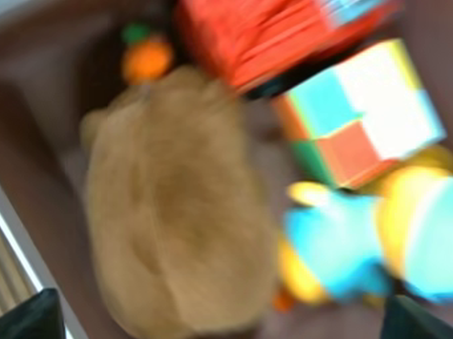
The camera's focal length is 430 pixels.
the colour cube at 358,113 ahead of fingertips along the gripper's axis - 11.5 cm
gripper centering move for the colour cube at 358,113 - 5.7 cm right and 0.6 cm up
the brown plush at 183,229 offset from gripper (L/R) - 1.8 cm left
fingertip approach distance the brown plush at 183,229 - 6.0 cm
